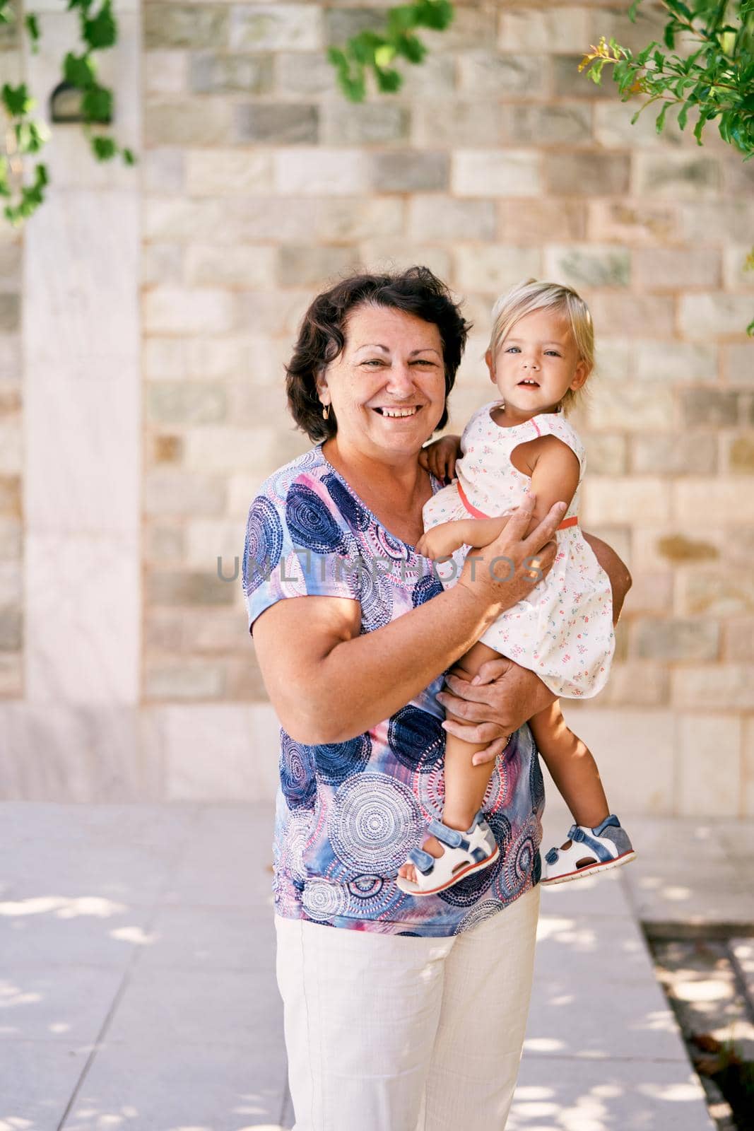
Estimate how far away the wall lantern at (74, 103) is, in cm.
495.3
